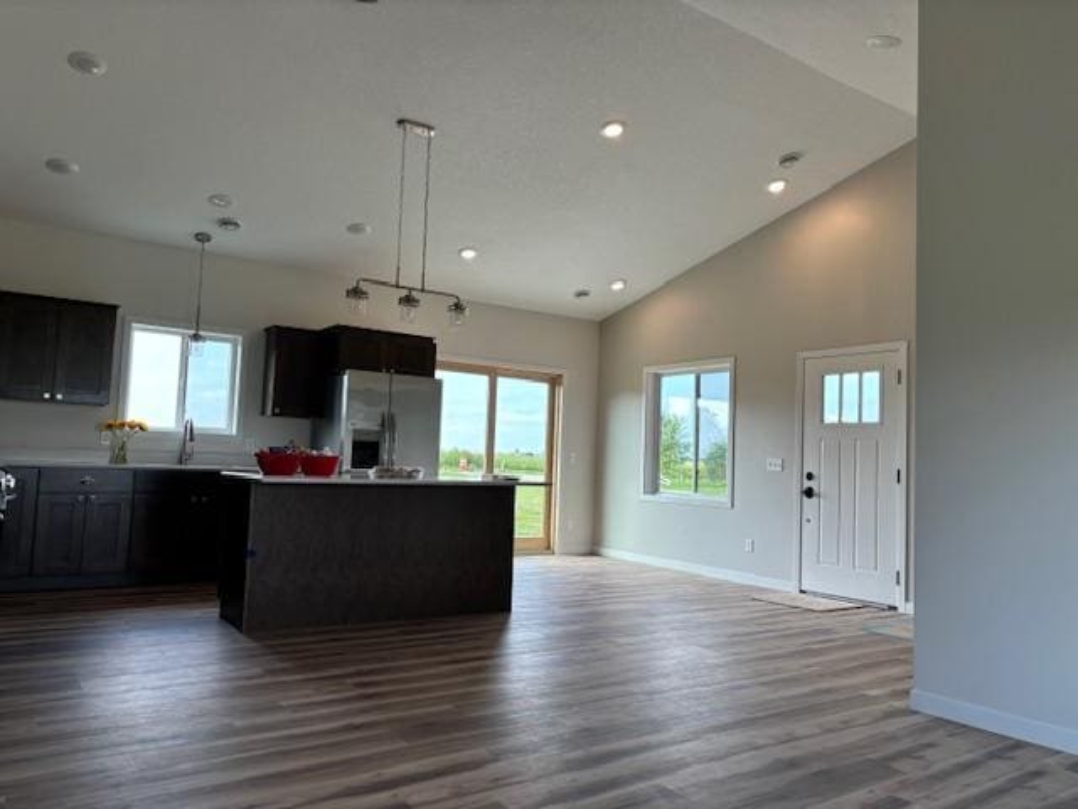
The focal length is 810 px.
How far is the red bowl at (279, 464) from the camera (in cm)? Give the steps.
Opposite edges: (256, 462), (299, 464)
True size ~ 26.6 cm
Size in the image = sqrt((299 - 256)**2 + (464 - 462)**2) = 43 px
Distance from the camera = focal length * true size / size in the image = 810 * 26.6 / 43 = 501.1 cm
